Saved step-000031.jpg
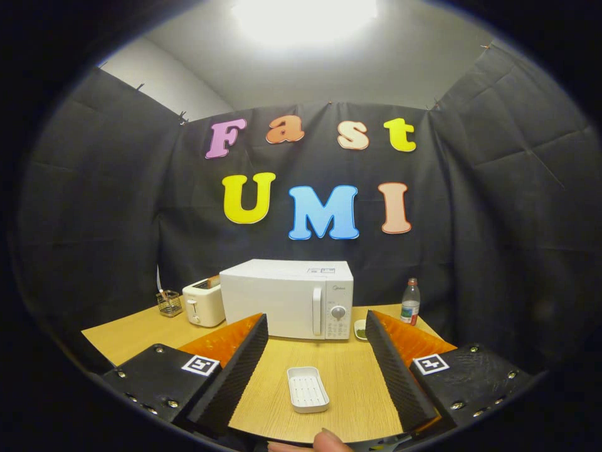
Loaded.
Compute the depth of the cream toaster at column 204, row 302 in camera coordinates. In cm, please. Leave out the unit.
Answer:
58.1
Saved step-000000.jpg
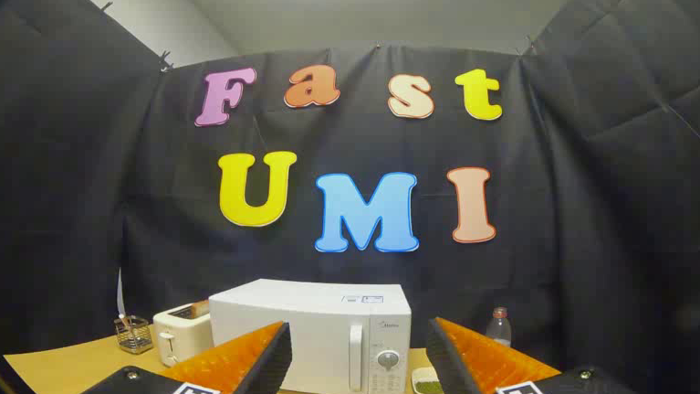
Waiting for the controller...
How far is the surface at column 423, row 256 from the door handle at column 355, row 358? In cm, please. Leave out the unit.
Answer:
54.3
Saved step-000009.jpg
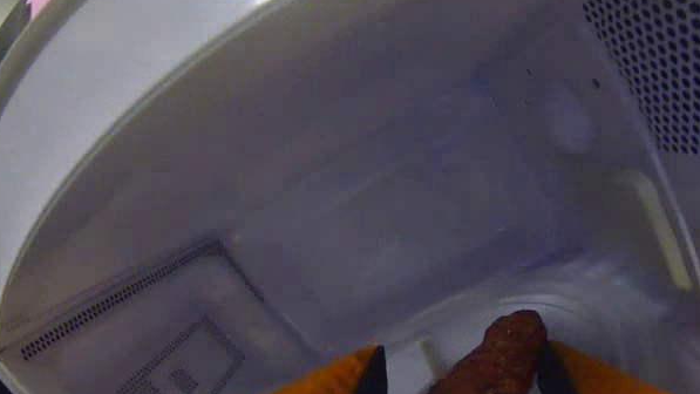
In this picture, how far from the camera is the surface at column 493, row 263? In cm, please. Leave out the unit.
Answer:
27.2
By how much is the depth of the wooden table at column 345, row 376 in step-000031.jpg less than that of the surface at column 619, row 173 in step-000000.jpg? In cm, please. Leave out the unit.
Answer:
25.0
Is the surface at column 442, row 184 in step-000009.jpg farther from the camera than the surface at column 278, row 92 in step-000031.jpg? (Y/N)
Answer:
N
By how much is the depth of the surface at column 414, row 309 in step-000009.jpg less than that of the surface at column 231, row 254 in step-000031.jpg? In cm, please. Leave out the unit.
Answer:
75.0
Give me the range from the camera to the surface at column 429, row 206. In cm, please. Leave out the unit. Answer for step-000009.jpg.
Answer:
26.7
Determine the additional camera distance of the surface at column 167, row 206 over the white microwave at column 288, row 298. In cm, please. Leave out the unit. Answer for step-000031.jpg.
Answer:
55.8
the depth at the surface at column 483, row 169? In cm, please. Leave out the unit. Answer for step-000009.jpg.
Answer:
25.3
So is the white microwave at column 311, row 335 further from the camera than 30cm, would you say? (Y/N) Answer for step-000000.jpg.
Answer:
Y
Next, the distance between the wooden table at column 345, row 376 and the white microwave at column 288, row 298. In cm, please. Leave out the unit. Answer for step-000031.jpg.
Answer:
28.6
